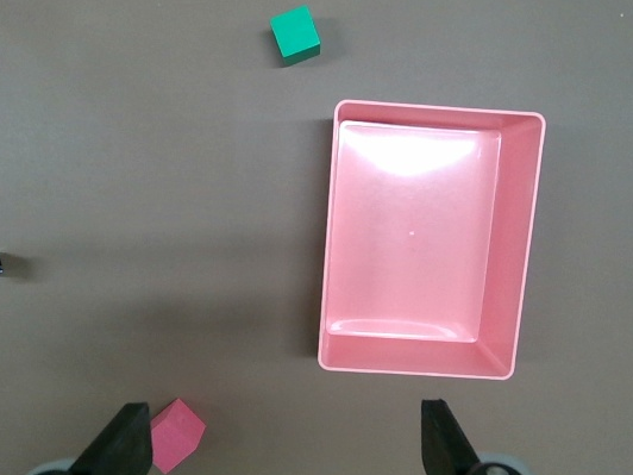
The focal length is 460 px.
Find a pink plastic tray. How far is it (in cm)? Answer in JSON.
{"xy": [434, 183], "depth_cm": 63.2}
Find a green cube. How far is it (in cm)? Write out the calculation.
Position in the image: (296, 36)
Opposite edges: (288, 12), (305, 59)
Size in pixels = sqrt((305 - 288)^2 + (59 - 12)^2) = 50 px
True size ≈ 5.8 cm
Distance from the camera = focal length * true size / size in pixels = 460 * 5.8 / 50 = 53.4 cm
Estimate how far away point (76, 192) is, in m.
0.640
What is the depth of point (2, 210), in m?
0.644
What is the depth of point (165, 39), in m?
0.609
